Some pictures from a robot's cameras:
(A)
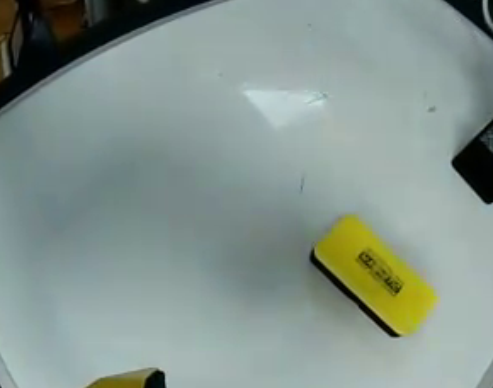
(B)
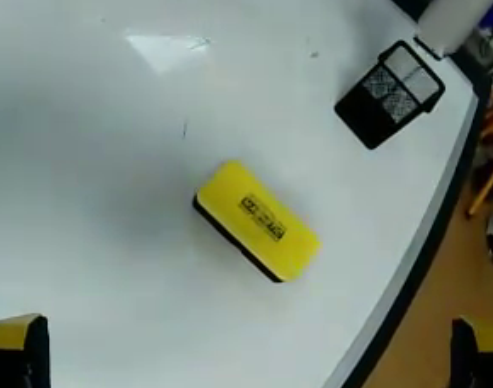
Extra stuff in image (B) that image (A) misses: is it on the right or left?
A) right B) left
A
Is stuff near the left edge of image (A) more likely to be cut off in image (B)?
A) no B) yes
B
